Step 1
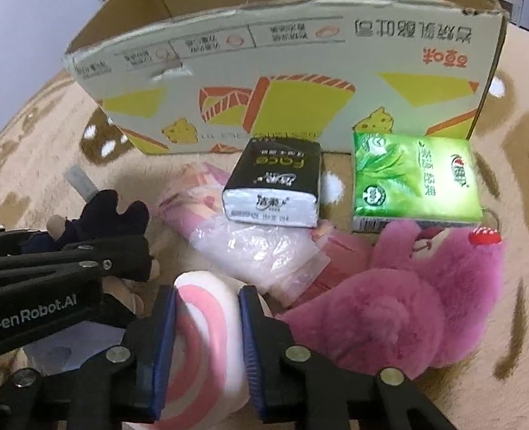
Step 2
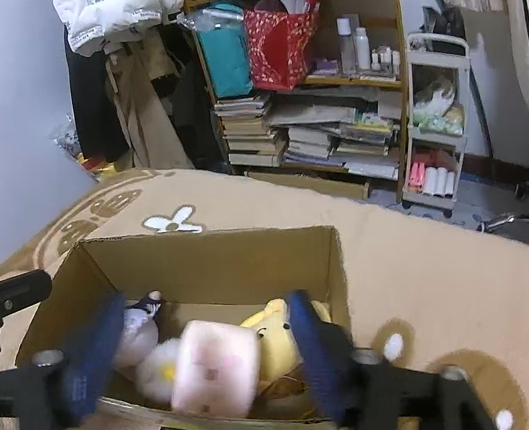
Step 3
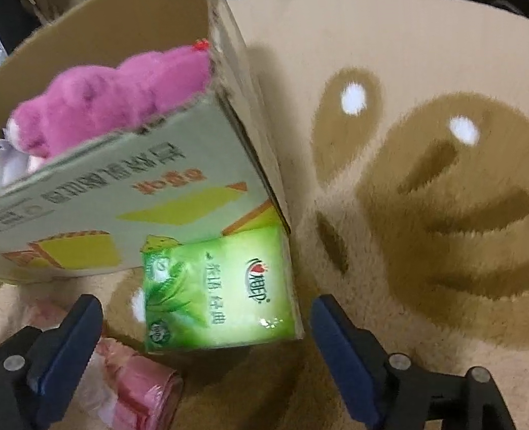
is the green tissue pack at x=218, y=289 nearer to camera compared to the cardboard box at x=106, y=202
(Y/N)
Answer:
N
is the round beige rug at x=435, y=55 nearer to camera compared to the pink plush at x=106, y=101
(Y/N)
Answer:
N
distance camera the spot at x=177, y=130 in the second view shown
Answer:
I'd say 46.8 inches.
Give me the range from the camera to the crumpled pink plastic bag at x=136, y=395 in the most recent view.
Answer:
5.1 inches from the camera.
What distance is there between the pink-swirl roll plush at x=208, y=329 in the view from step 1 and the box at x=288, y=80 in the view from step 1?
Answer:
Roughly 4.8 inches.
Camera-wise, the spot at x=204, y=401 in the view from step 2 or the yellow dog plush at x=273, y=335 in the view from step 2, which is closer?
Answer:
The spot at x=204, y=401 in the view from step 2 is closer.
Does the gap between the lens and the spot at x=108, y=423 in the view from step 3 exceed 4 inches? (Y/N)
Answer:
Y
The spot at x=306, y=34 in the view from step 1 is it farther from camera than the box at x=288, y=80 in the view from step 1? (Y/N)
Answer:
N
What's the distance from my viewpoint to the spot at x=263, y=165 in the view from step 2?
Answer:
Around 46.5 inches.
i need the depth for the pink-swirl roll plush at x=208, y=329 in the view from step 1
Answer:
It's about 4.0 inches away.
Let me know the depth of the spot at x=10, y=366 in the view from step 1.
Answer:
I'd say 6.7 inches.
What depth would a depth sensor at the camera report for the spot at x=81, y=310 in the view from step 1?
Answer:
It's 3.5 inches away.
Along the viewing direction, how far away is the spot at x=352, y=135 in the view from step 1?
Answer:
Around 7.1 inches.
